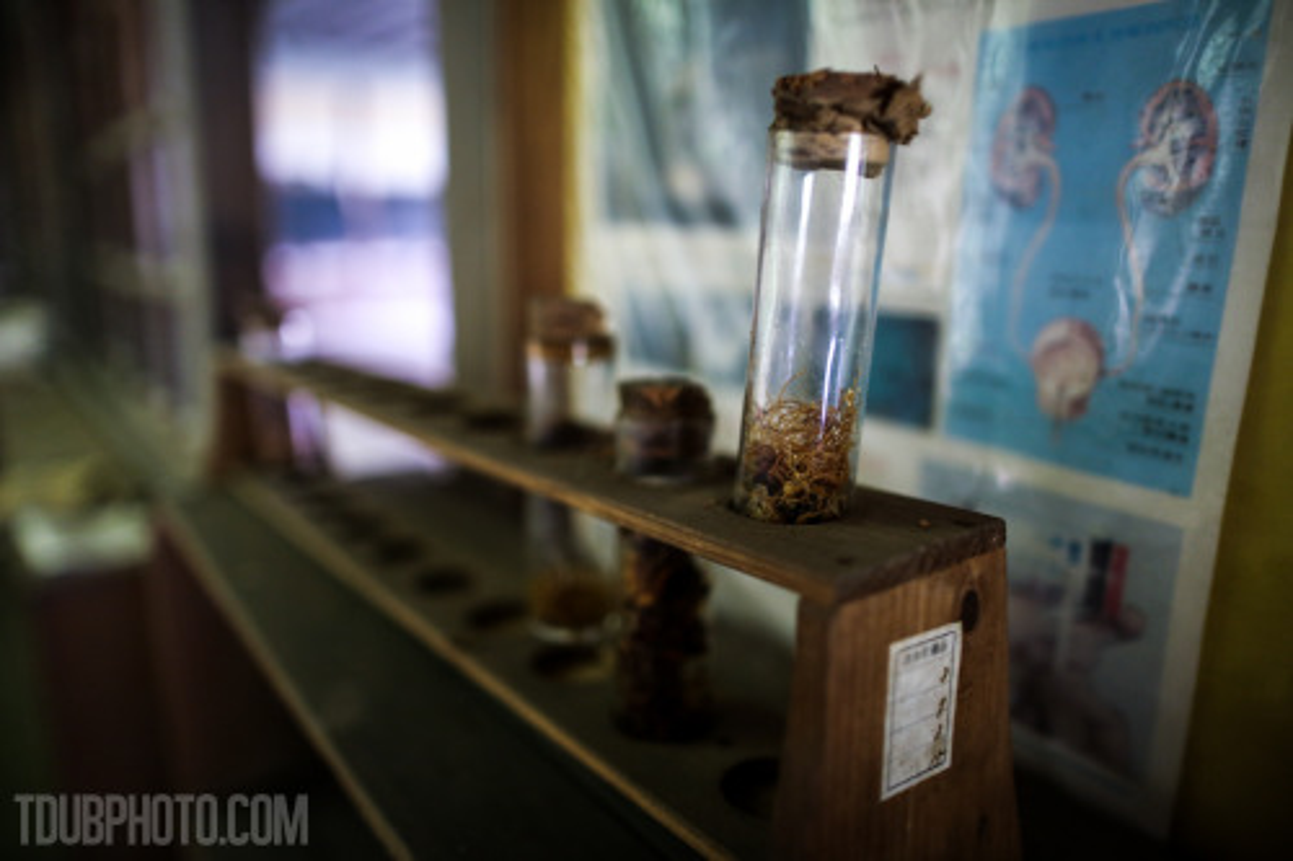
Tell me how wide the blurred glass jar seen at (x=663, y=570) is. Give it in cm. 3.2 centimeters
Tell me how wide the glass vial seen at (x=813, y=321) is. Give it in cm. 3.6 centimeters
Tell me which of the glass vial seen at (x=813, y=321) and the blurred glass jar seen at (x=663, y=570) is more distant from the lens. the blurred glass jar
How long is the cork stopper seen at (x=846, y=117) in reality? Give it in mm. 45 millimeters
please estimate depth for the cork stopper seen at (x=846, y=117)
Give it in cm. 30.6 centimeters
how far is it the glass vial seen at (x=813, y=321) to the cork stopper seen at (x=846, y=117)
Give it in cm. 6.4 centimeters
